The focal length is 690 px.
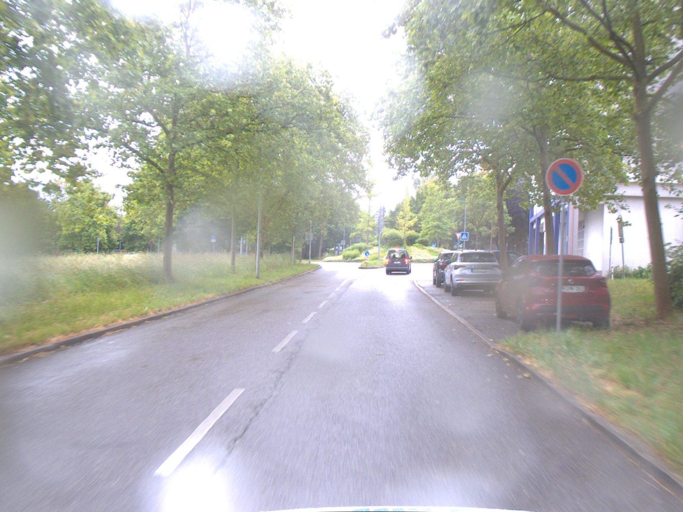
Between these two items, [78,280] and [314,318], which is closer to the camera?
[314,318]

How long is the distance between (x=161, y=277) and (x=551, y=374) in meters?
20.1

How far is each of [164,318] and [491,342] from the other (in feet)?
27.6

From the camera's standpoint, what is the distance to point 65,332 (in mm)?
11735

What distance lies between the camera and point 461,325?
1431cm

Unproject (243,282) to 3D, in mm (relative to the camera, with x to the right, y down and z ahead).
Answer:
(-4246, 1079, 30045)

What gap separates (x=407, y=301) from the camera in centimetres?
2124

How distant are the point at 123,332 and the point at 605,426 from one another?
391 inches

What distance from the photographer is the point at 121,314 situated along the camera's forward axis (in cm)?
1450

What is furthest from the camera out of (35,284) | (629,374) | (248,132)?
(248,132)

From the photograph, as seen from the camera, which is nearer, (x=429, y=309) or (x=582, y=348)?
(x=582, y=348)

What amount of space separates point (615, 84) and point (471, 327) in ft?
23.1

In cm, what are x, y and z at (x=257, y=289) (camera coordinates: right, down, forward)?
(-349, 131, 2881)

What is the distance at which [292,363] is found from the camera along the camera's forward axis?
9.49 m

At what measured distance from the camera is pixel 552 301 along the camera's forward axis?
12.9 metres

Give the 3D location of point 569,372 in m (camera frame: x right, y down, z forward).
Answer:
(2.56, 1.24, 7.64)

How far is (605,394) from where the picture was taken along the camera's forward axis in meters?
6.61

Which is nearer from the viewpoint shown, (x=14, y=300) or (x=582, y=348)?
(x=582, y=348)

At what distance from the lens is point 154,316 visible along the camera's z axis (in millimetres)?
16042

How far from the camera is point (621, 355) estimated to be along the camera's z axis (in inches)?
343

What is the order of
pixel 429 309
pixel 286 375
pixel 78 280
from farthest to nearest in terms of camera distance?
pixel 78 280 > pixel 429 309 > pixel 286 375

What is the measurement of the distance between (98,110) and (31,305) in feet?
25.6

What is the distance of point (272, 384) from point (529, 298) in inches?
265
